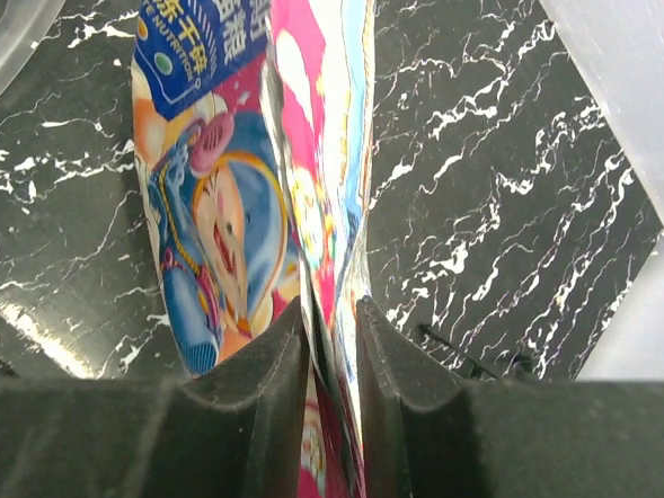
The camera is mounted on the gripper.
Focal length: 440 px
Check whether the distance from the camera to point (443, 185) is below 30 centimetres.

no

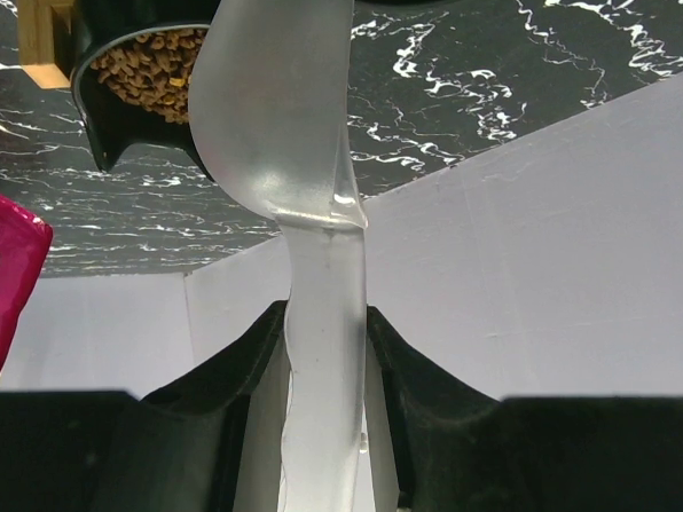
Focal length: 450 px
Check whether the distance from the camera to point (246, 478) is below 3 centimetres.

no

